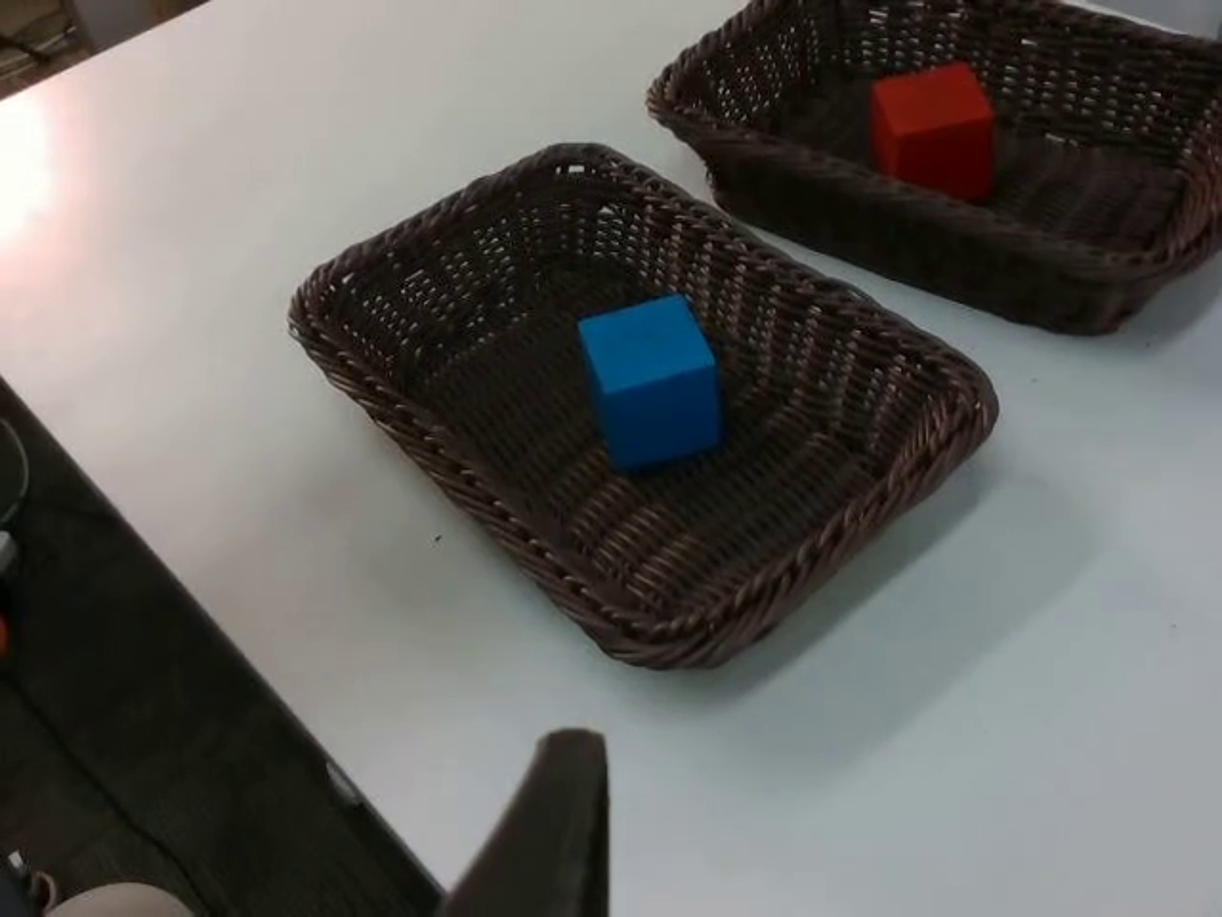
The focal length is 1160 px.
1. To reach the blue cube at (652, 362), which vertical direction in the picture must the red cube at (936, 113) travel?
down
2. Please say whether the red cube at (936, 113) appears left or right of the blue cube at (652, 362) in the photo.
right
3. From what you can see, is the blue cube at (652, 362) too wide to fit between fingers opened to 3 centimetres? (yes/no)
yes
